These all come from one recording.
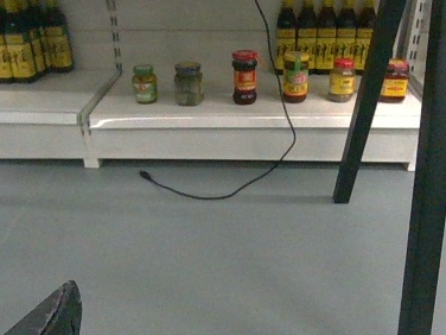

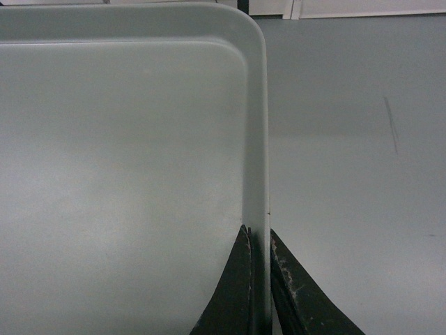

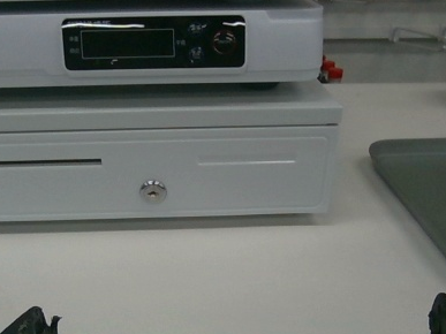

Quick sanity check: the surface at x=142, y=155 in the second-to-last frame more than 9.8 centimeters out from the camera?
yes

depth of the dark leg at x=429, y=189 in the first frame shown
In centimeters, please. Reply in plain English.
Depth: 61.3 centimeters.

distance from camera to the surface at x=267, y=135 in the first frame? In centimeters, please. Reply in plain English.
125.7 centimeters from the camera.

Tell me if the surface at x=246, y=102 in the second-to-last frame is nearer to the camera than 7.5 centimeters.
no

